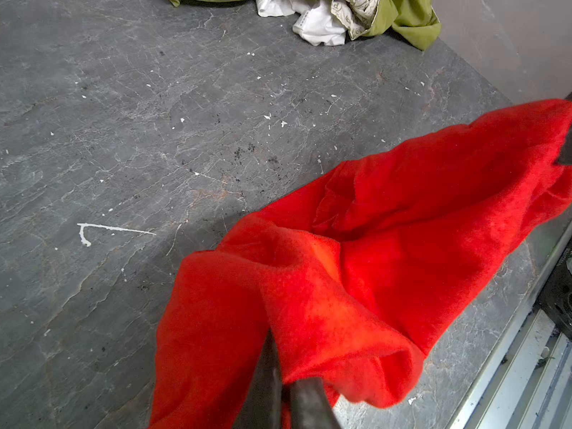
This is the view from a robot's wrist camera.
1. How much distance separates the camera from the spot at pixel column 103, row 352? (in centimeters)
The spot at pixel column 103, row 352 sits about 19.7 centimeters away.
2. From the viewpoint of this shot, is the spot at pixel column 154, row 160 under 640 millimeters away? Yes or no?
Yes.
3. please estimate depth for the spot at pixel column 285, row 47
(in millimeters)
About 410 millimeters from the camera.
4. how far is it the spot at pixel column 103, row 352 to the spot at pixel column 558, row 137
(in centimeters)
I'd say 32.5 centimeters.
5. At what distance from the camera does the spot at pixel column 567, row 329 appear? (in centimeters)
Estimated at 29.0 centimeters.
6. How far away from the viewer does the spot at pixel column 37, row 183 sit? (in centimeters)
Roughly 23.7 centimeters.
